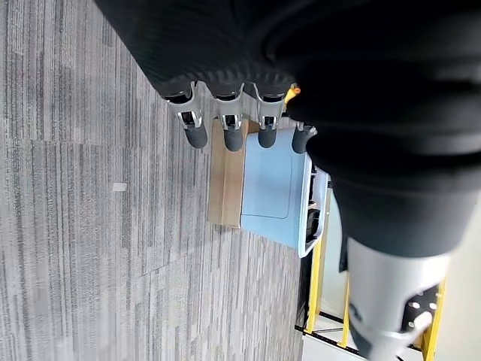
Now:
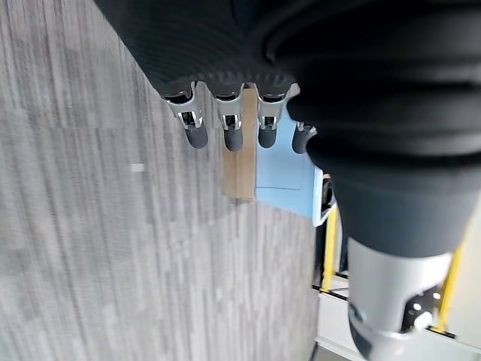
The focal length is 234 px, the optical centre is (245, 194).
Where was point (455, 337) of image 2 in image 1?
out of view
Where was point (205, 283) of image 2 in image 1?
[179, 319]
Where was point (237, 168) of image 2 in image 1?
[223, 195]
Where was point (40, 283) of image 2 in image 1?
out of view
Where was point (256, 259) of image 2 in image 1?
[237, 294]
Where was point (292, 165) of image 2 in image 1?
[278, 193]
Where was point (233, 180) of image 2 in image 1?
[218, 207]
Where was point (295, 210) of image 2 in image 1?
[279, 242]
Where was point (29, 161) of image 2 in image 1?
[2, 171]
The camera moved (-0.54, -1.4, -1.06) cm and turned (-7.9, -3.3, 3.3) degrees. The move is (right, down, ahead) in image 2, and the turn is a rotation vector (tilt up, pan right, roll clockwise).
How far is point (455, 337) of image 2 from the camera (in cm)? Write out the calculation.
Match in image 1: out of view, so can't triangulate
Depth ≈ 203.3 cm
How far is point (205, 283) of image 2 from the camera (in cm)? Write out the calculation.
Match in image 1: (179, 319)
Lens distortion: small
With the camera's turn undone = (179, 319) rotated by (7.9, 3.3, -3.3) degrees = (203, 282)
Shift in x = 203 - 205 = -2 px, too small to triangulate
Depth ≈ 97.4 cm
